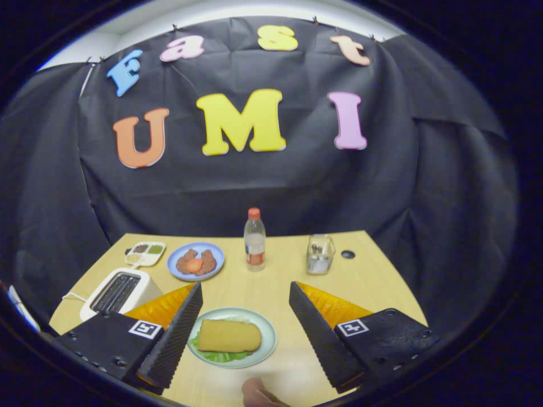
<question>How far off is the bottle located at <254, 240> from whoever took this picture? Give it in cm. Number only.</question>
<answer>49.4</answer>
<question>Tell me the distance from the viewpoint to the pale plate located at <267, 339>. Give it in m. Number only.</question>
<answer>0.288</answer>
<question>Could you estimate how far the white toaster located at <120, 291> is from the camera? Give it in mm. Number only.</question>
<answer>228</answer>
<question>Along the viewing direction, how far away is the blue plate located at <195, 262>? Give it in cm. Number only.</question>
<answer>53.5</answer>
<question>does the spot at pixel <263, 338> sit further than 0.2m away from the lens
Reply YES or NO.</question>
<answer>YES.</answer>
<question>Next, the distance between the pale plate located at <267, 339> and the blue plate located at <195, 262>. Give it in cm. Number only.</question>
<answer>37.2</answer>
